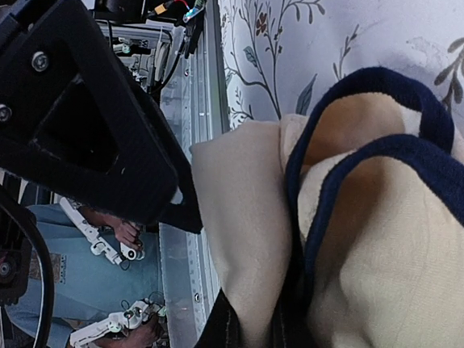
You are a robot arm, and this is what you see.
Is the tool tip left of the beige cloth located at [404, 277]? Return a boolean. True
